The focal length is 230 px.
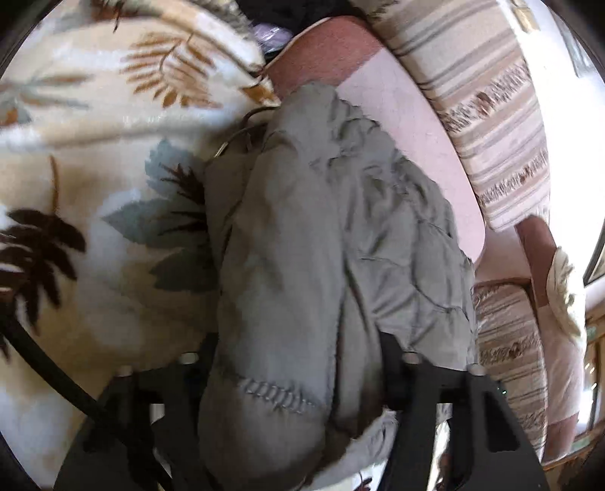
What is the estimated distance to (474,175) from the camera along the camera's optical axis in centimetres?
43.2

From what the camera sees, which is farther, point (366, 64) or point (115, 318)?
point (366, 64)

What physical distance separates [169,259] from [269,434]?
0.115 m

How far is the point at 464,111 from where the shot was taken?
311mm

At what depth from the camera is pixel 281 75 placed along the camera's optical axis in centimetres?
29.3

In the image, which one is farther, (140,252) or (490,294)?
(490,294)

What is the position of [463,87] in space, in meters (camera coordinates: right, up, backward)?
(0.303, 0.310, -0.269)

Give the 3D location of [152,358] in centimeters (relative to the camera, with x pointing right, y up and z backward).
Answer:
(-8.2, -5.9, -9.9)

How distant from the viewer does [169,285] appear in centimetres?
12.2

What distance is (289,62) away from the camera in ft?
0.922

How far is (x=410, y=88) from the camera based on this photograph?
0.301 meters

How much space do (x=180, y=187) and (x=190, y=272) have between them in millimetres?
63

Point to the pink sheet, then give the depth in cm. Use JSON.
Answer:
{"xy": [408, 113], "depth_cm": 31.8}

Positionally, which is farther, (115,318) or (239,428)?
(115,318)

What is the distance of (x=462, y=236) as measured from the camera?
19.78 inches

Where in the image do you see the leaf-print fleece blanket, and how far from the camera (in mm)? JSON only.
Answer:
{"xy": [114, 181], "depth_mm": 106}

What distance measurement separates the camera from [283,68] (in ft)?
0.946

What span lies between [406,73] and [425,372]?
0.446 metres

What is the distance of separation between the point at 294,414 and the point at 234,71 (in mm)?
328
